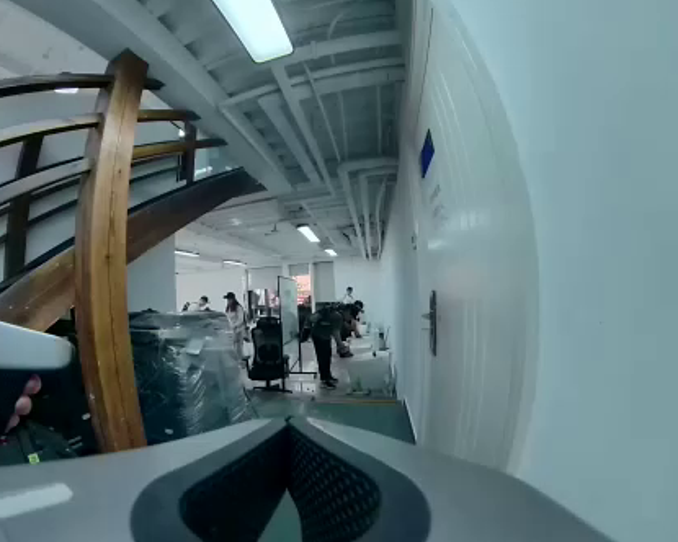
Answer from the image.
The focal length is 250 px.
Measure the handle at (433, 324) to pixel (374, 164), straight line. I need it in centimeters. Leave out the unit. 143.4
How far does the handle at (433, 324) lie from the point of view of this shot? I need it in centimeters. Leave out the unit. 126.7
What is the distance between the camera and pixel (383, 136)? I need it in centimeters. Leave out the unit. 200.1
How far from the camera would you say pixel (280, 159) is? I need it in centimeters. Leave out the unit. 239.8
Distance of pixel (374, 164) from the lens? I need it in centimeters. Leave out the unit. 207.7
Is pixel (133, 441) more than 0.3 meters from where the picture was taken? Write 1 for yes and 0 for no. 1
